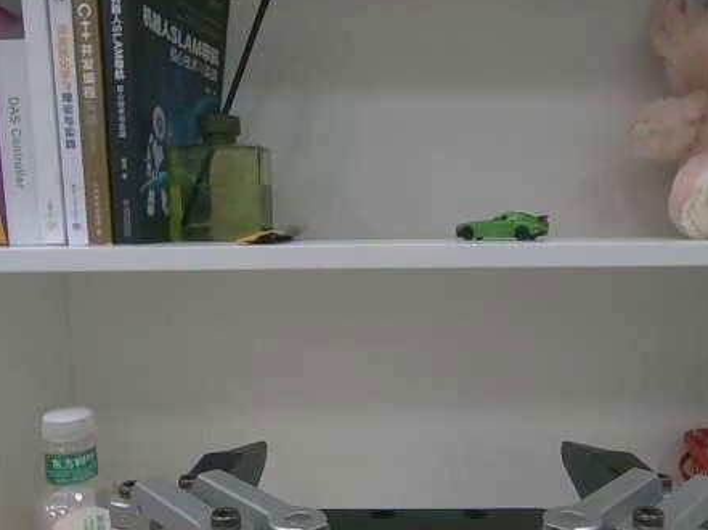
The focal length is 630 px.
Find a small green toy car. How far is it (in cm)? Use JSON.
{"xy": [520, 227], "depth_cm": 53.9}
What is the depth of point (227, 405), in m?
0.744
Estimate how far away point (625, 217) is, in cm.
72.0
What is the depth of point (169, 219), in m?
0.587
